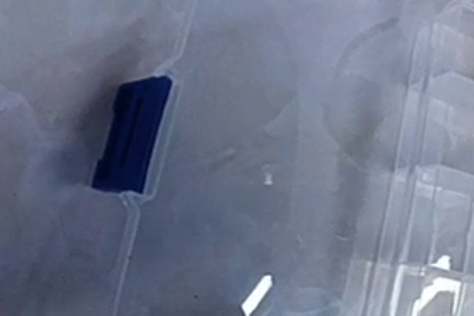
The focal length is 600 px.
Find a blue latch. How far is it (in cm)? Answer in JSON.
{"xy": [140, 103], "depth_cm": 12.6}
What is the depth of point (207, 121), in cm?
14.3
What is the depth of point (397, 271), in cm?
15.8
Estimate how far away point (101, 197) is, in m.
0.13
